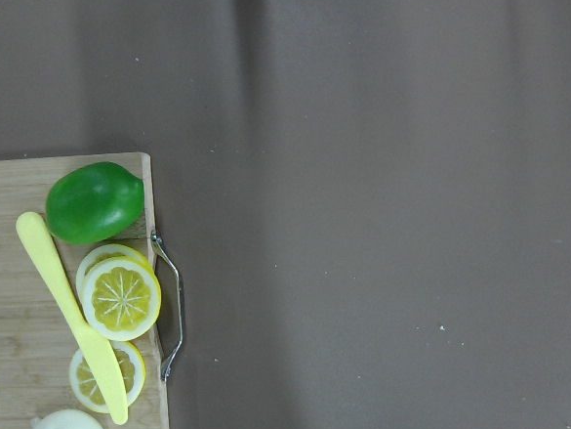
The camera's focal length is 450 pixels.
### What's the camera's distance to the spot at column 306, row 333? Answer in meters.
It's roughly 0.352 m from the lens.

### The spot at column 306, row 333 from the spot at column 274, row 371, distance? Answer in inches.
Just about 1.6 in.

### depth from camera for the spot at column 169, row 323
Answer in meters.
Its depth is about 0.356 m.

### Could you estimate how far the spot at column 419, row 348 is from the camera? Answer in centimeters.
It's 34.8 cm away.

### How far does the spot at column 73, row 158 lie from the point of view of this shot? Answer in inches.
That's 13.5 in.

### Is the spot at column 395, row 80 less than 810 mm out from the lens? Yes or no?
Yes

